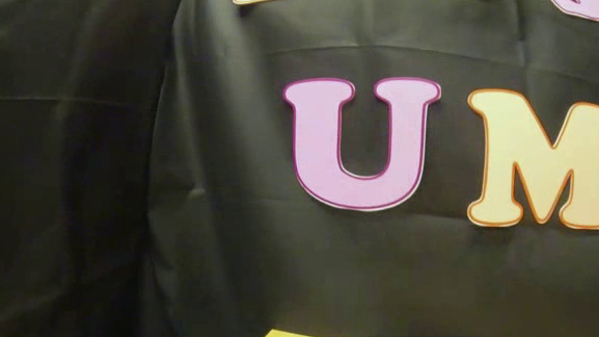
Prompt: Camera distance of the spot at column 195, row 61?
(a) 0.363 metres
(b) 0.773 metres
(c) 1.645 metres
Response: b

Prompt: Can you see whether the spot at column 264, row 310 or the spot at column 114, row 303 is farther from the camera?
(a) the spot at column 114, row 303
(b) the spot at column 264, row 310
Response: b

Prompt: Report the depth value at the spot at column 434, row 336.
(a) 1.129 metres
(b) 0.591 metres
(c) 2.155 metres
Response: b

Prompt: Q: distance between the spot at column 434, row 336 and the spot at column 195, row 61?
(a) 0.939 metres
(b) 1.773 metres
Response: a

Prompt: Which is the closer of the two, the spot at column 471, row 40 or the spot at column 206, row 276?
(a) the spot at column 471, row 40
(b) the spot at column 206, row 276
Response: a

